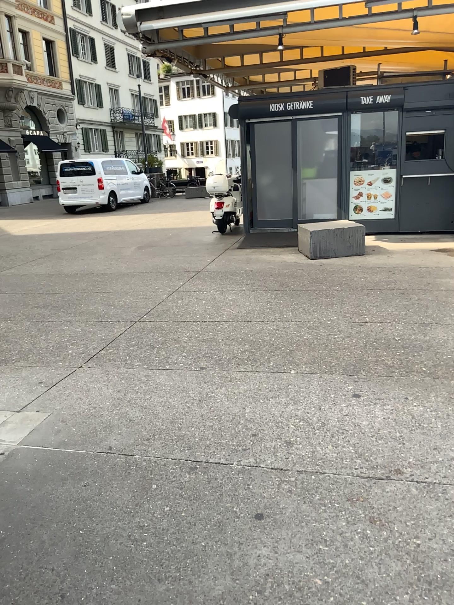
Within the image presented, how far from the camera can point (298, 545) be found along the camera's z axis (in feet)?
6.25

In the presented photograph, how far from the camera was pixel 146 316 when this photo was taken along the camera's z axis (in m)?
4.86

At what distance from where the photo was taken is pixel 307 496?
2.18m

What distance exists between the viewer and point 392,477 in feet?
7.43

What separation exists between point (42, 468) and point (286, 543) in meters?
1.27

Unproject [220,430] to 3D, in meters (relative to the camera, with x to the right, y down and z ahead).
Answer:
(-0.03, 0.73, 2.75)

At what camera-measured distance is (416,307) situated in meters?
4.59

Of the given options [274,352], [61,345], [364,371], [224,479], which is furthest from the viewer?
[61,345]

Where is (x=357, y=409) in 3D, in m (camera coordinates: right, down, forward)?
(0.75, 0.65, 2.88)

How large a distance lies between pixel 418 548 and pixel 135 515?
44.3 inches

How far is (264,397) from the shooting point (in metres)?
3.11

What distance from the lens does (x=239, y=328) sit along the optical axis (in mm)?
4367

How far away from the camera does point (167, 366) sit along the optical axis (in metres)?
3.68

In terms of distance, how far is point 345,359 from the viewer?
358cm

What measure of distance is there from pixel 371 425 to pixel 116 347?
223cm

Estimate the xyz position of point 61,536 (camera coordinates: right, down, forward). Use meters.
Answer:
(-0.66, 0.97, 2.02)

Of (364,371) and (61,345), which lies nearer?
(364,371)

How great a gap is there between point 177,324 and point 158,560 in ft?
9.28

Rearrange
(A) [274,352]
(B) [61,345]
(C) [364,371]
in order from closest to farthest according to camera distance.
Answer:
(C) [364,371], (A) [274,352], (B) [61,345]

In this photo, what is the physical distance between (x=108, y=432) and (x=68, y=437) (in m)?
0.22

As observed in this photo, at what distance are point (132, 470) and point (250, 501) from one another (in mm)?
619

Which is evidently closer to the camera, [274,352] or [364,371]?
[364,371]
